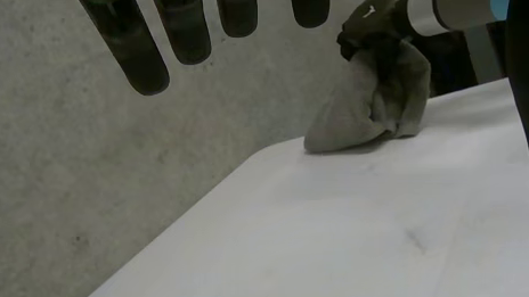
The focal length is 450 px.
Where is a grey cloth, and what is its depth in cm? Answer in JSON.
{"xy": [373, 108], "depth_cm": 64.4}
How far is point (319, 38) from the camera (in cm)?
127.7
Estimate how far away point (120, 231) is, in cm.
71.5
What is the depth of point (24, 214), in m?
0.607
